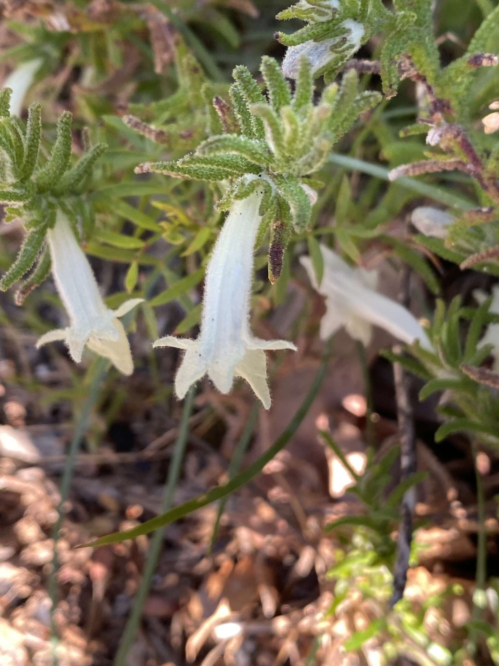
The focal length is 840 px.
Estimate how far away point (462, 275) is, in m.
0.141
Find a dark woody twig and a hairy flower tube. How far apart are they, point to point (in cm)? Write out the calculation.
Dark woody twig: at (405, 463), depth: about 11.9 cm
Hairy flower tube: at (227, 312), depth: about 8.8 cm
Gap in the image plane: about 3.2 cm
Depth gap = 11.9 - 8.8 = 3.1 cm
Total distance = sqrt(gap in the image plane^2 + depth gap^2) = sqrt(3.2^2 + 3.1^2) = 4.5 cm
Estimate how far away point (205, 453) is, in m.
0.162
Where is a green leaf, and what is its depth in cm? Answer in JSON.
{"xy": [231, 483], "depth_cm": 10.4}
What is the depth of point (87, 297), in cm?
9.9
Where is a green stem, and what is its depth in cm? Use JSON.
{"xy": [67, 480], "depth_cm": 13.3}
